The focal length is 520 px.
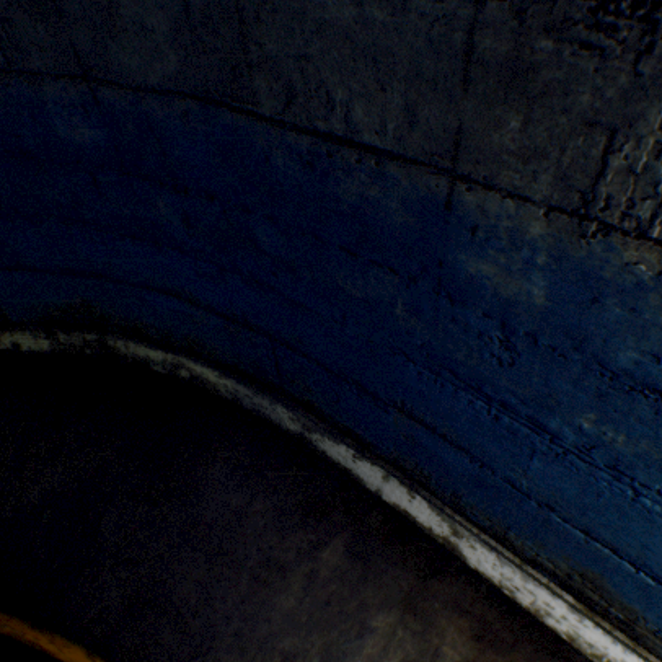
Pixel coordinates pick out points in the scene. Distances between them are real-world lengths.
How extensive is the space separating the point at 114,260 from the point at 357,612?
1.93 meters

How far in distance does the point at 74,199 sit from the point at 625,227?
6.95 feet

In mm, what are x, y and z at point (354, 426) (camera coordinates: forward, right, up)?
(2257, 95, -424)

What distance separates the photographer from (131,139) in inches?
73.3

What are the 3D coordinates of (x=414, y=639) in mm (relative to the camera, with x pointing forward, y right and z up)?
(1929, 321, -1198)

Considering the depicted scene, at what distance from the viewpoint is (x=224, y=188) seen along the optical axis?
1766 mm

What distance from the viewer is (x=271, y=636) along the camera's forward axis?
196 cm

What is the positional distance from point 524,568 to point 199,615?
4.29 ft

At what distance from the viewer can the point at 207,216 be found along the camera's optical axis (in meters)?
1.92

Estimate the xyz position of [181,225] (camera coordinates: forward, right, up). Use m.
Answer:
(2.05, -0.59, 0.40)

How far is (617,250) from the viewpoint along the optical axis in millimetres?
1025

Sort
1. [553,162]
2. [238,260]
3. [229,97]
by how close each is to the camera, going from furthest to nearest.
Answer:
[238,260]
[229,97]
[553,162]

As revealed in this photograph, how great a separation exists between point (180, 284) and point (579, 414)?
173 centimetres

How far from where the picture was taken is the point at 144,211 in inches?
83.8

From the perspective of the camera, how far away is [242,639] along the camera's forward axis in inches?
76.8

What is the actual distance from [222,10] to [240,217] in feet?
2.06

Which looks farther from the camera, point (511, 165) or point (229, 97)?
point (229, 97)

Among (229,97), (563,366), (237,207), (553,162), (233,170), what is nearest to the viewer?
(553,162)

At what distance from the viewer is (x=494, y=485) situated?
178cm

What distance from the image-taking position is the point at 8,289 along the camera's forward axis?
289cm

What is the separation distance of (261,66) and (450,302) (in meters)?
0.75

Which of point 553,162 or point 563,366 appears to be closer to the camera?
point 553,162

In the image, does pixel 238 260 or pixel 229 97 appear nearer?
pixel 229 97
